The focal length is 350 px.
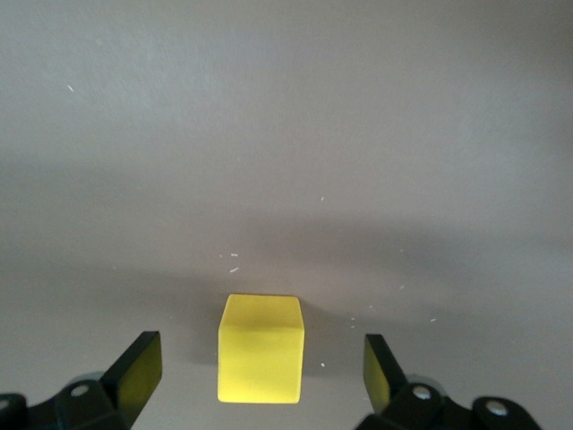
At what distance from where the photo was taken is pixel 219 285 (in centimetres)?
24.4

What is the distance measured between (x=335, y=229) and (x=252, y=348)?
0.307 feet

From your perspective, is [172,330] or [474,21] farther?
[172,330]

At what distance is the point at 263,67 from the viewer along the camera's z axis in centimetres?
21.9

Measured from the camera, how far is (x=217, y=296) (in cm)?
24.6

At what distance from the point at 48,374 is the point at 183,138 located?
202 millimetres

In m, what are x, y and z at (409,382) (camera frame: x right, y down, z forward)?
(0.039, 0.054, 0.112)

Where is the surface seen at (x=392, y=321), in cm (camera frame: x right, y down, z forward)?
(7.6, 7.6, 25.1)

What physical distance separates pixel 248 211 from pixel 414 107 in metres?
0.13

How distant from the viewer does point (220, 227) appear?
237 mm

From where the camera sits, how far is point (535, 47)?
22.0cm

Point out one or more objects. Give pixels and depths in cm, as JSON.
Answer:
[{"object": "block", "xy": [262, 360], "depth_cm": 20.1}]

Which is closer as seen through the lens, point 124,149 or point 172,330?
point 124,149

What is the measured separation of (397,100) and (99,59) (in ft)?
0.63

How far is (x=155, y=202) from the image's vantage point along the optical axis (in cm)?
23.3

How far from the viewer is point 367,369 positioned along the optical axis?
14.0cm

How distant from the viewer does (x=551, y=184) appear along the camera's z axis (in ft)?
0.77
